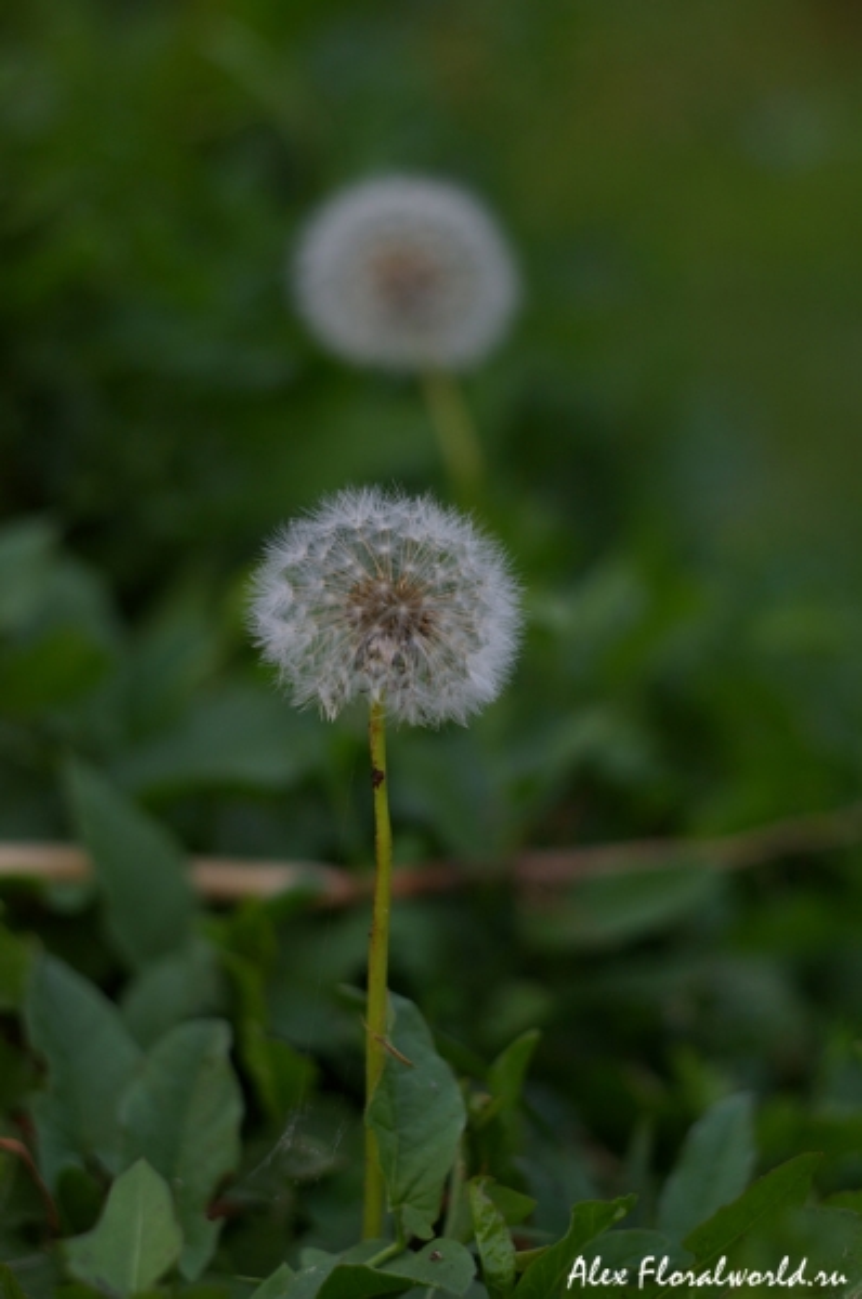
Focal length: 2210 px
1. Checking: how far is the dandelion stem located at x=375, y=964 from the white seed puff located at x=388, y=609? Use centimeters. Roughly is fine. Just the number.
6
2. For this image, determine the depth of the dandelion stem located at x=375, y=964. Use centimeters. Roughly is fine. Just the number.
36
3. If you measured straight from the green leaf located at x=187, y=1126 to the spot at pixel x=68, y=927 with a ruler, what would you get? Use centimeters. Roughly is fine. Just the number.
12
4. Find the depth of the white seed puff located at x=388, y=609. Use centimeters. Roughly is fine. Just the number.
36
